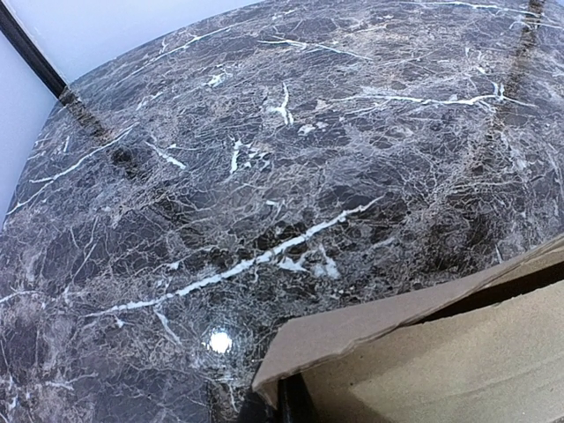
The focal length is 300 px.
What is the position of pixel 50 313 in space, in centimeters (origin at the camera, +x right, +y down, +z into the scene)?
(-23.4, 10.5, 24.4)

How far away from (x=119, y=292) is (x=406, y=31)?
448mm

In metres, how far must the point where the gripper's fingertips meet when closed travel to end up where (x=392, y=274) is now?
0.126

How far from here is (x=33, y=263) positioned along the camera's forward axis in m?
0.287

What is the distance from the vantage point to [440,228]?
7.75 inches

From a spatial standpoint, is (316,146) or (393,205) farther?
(316,146)

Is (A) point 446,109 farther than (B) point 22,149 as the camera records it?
No

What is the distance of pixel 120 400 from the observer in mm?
187

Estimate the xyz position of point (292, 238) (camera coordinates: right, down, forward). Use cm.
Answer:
(1.3, 1.9, 22.3)

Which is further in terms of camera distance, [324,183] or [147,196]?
[147,196]

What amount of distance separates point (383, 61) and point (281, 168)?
0.185 m

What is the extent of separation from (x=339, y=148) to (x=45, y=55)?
2.307 ft

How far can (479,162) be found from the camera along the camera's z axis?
21.2cm

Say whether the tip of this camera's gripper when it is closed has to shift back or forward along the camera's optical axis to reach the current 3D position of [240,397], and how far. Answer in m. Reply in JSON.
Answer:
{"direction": "back", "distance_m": 0.024}

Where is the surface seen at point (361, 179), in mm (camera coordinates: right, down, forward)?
(69, -27, 233)

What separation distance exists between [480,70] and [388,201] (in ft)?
0.721

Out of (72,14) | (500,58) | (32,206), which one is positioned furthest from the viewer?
(72,14)

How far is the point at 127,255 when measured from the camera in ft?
0.835

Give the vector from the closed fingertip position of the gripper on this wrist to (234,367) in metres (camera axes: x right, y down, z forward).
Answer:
(-0.029, 0.051, 0.093)

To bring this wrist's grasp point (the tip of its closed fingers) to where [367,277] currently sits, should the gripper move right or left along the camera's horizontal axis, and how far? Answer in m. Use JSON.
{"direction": "right", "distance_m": 0.060}

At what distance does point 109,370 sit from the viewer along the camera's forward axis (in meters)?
0.202

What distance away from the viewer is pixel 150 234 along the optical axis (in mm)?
258

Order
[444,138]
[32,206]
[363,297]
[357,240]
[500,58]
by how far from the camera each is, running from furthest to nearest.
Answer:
[32,206]
[500,58]
[444,138]
[357,240]
[363,297]

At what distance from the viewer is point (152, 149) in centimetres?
31.8

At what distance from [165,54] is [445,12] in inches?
18.02

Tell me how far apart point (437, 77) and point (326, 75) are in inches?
4.86

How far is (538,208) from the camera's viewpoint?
179mm
